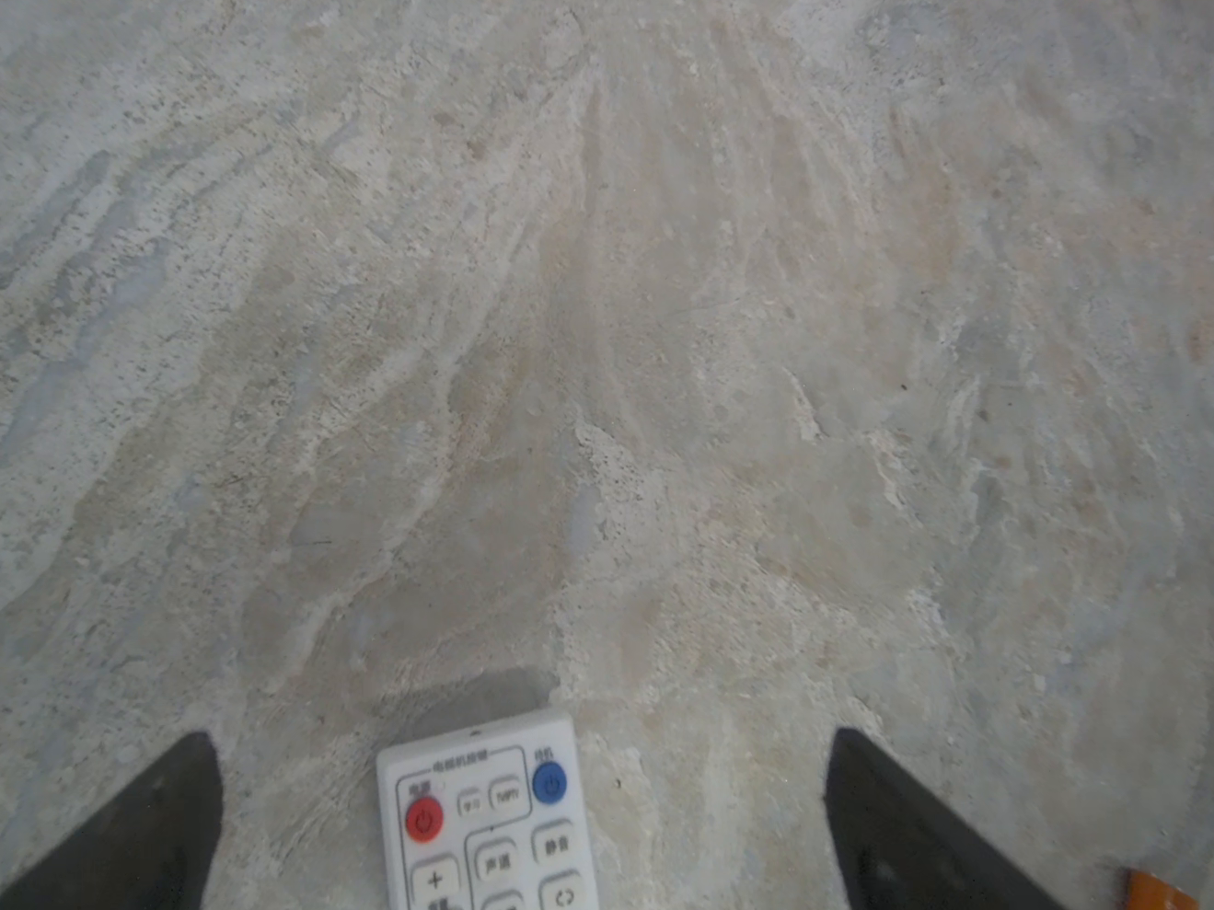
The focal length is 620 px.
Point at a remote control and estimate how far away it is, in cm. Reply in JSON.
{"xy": [479, 791], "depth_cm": 14.5}
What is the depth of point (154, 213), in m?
0.169
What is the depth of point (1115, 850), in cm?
20.9
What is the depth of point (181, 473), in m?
0.158
